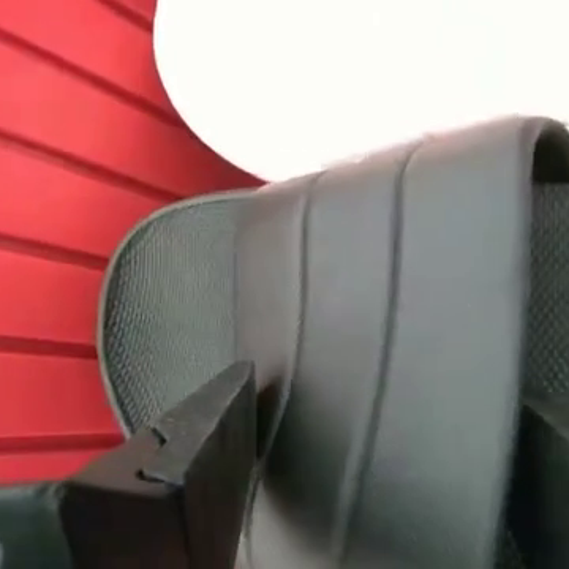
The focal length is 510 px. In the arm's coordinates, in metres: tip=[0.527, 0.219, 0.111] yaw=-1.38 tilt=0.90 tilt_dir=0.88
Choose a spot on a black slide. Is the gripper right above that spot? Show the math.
Black slide: pixel (411, 316)
Spot straight below the gripper: (367, 379)
Offset right in the image ≈ 0.020 m
Offset up in the image ≈ 0.007 m
Image right, in the arm's axes = (cos(yaw), sin(yaw)) = (cos(-1.38), sin(-1.38)) = (0.190, -0.982)
Image up, in the arm's axes = (-sin(yaw), cos(yaw)) = (0.982, 0.190)
Move = offset right * image right + offset up * image up = 0.020 * (0.190, -0.982) + 0.007 * (0.982, 0.190) = (0.011, -0.018) m
Goal = tip + move = (0.527, 0.219) + (0.011, -0.018) = (0.538, 0.201) m
Distance to move = sqrt(0.011^2 + (-0.018)^2) = 0.021 m
Lined up (within 0.02 m)? 0.021 >= 0.02, so no
